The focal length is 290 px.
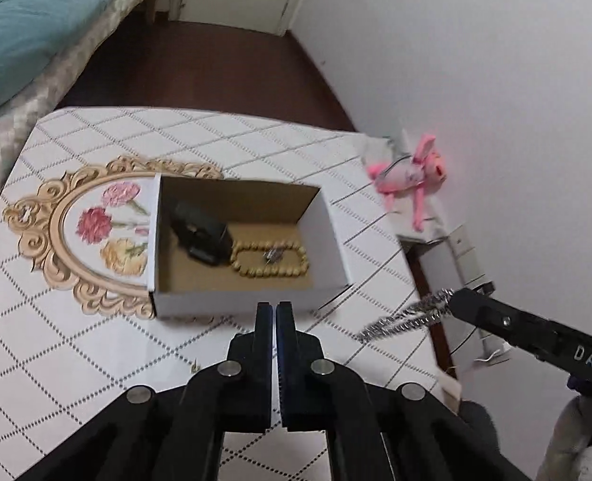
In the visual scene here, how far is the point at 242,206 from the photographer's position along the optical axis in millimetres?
313

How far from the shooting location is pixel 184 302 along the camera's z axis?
0.720 ft

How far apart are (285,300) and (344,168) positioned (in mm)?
289

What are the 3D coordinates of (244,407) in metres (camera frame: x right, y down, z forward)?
(-0.013, 0.045, 0.068)

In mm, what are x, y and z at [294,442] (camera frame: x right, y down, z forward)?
(3, 195, 232)

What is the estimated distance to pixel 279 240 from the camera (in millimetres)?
344

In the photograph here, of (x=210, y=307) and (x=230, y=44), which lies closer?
(x=210, y=307)

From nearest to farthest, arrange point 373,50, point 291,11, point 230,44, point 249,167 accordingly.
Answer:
point 249,167 → point 373,50 → point 230,44 → point 291,11

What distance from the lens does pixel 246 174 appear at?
38.3cm

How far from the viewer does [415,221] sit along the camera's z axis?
85.6 centimetres

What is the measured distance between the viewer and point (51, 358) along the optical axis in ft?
0.59

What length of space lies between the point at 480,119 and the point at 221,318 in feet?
2.86

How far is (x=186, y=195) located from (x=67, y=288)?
15.9 centimetres

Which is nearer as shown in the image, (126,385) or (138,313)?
(126,385)

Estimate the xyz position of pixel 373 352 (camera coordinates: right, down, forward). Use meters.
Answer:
(0.093, 0.131, 0.315)

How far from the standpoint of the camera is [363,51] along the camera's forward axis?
115.1 centimetres

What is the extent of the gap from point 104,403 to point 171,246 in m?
0.18

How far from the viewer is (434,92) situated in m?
0.83

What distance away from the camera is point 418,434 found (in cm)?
5.4

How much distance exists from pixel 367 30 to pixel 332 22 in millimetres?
387

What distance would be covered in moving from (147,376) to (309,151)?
39.4 cm

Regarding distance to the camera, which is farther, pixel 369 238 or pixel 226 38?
pixel 226 38

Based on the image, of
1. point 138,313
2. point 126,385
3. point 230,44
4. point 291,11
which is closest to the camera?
point 126,385
